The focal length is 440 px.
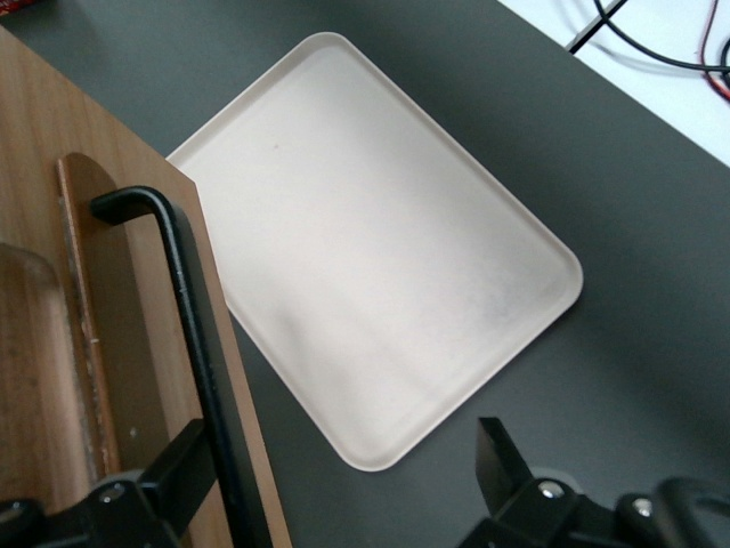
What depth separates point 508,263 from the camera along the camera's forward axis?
404mm

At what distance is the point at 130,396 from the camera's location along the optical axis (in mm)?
155

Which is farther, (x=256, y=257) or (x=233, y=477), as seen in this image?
(x=256, y=257)

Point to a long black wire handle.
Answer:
[188,309]

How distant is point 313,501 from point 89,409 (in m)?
0.297

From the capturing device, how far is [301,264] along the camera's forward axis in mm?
433

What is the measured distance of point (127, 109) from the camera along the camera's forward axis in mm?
499

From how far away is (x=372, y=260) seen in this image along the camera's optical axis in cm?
42.3

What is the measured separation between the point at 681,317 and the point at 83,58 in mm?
694

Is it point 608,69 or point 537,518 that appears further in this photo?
point 608,69

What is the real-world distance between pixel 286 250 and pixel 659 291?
343 millimetres

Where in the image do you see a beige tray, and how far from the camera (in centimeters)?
[376,263], 42.2 centimeters

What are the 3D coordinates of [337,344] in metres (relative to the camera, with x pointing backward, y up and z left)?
(-0.412, -0.065, 0.031)

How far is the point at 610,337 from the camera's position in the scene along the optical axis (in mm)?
381

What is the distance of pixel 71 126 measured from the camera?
18.6 centimetres

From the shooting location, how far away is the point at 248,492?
0.138 m

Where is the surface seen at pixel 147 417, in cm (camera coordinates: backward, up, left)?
(-16.0, -5.2, 8.2)

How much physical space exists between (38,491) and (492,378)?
1.091 ft

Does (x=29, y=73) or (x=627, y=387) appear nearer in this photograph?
(x=29, y=73)
